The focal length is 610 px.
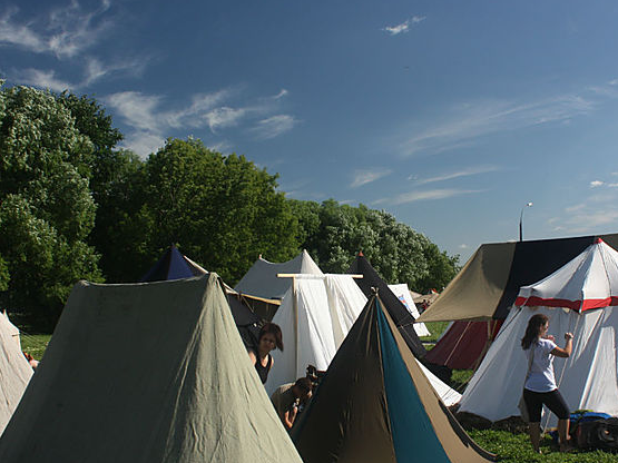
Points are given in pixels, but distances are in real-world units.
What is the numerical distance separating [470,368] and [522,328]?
17.7 feet

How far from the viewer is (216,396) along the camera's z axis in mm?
5021

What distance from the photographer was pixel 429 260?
57960 mm

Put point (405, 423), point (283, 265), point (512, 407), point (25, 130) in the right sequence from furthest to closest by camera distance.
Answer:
point (25, 130)
point (283, 265)
point (512, 407)
point (405, 423)

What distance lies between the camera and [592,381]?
343 inches

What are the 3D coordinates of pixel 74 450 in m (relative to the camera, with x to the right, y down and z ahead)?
(-2.07, 1.94, 5.42)

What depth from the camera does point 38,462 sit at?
18.4ft

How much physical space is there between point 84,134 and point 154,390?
3484 centimetres

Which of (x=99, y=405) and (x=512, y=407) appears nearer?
(x=99, y=405)

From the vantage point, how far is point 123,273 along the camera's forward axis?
114 feet

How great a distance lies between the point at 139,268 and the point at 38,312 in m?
5.61

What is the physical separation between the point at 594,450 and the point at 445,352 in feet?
26.8

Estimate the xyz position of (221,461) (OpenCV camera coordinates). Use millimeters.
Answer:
(-693, 1825, 4798)

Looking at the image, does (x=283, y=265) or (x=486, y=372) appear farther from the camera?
(x=283, y=265)

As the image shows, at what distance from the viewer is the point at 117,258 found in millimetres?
34300

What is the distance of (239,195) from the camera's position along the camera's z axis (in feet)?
116

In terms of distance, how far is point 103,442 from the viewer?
17.2 feet

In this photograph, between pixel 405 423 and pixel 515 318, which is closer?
pixel 405 423

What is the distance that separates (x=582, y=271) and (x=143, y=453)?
24.7 feet

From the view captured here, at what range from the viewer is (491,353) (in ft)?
32.1

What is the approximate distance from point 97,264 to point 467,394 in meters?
26.5

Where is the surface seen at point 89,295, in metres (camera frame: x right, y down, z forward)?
(-2.19, 0.65, 6.17)

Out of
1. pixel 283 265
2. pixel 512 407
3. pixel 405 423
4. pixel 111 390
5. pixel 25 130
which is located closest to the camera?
pixel 111 390
